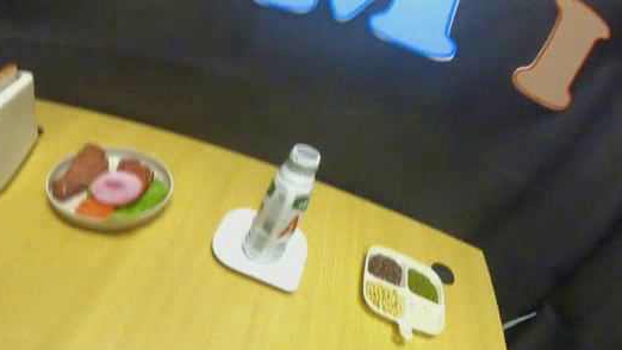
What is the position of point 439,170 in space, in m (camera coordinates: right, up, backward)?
(0.245, 0.021, -0.728)

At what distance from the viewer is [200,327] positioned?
414 millimetres

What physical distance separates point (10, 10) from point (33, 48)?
0.445ft

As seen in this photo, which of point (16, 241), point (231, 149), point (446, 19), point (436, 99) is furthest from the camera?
point (231, 149)

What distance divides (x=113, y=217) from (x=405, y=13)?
576 millimetres

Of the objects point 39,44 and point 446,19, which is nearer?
point 446,19

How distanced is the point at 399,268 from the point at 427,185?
0.688ft

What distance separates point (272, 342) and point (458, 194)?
50.3 centimetres

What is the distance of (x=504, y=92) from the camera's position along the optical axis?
61.6 centimetres

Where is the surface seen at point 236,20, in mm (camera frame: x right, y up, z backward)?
(-106, 311, -619)

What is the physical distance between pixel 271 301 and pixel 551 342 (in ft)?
2.136

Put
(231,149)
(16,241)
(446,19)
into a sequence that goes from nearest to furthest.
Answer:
1. (16,241)
2. (446,19)
3. (231,149)

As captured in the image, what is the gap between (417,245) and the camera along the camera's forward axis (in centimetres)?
72.8

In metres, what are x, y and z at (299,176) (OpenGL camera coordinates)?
(-0.013, -0.002, -0.470)

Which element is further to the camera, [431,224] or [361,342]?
[431,224]

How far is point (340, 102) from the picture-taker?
0.686m

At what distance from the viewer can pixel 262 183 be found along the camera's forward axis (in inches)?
28.30

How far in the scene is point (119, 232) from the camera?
0.500 meters

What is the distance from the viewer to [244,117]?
73.0cm

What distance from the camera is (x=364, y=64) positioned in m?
0.638

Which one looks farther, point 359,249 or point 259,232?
point 359,249

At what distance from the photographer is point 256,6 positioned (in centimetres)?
60.1

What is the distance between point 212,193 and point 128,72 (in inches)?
13.42
